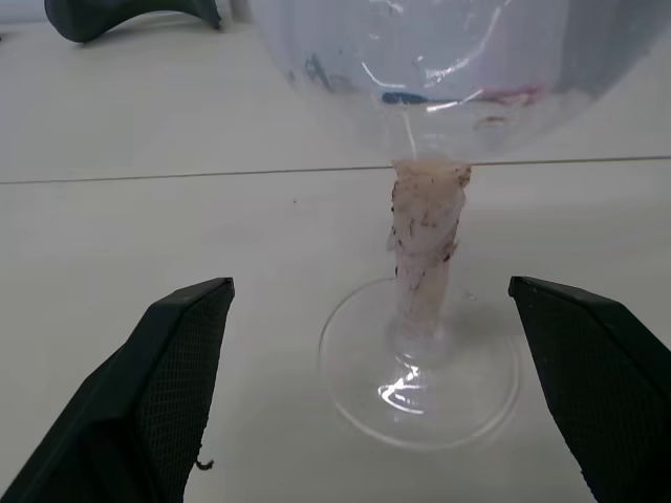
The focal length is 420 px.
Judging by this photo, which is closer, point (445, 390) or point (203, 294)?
point (203, 294)

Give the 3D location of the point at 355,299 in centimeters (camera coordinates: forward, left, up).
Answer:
(18.0, -1.1, -2.0)

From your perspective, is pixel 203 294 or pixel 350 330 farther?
pixel 350 330

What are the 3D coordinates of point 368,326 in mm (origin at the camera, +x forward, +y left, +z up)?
(169, -16, -30)

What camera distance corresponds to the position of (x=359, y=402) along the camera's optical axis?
14.6 centimetres

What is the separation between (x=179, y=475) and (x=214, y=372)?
0.070 feet

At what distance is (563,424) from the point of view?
0.079m

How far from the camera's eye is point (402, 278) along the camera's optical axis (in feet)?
0.416

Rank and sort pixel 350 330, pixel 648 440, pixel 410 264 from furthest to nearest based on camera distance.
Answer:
pixel 350 330 > pixel 410 264 > pixel 648 440

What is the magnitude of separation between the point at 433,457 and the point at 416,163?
9.3 centimetres

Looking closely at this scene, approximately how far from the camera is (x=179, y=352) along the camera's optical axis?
6.9cm

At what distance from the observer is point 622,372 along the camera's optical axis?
6.4cm

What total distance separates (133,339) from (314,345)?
103mm

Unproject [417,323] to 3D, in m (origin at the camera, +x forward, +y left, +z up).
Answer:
(0.147, -0.031, -0.025)

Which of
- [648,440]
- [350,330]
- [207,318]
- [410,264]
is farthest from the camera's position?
[350,330]

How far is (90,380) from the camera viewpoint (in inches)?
2.39

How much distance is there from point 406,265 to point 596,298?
2.00 inches

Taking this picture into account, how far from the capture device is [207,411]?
8.1cm

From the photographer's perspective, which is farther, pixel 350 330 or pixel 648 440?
pixel 350 330

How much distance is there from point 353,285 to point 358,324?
2.1cm

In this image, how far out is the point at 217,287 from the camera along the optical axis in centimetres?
9.1

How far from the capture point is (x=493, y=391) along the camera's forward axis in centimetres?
14.6
